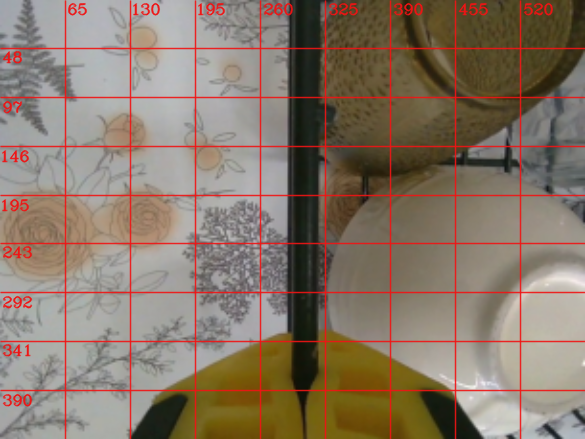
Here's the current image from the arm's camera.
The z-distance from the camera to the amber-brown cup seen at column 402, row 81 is 8.8 cm.
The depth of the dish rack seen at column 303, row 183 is 6.6 cm.
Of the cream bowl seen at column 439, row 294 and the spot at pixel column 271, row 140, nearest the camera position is the cream bowl seen at column 439, row 294.
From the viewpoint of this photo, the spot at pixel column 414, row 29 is 8.0 cm away.
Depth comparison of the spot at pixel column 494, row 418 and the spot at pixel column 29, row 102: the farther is the spot at pixel column 29, row 102.
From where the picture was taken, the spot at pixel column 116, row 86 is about 16.2 cm away.
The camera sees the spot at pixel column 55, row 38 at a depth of 15.6 cm.
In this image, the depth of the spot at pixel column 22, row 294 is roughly 15.9 cm.
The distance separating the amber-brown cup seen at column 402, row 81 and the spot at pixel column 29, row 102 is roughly 16.0 cm.
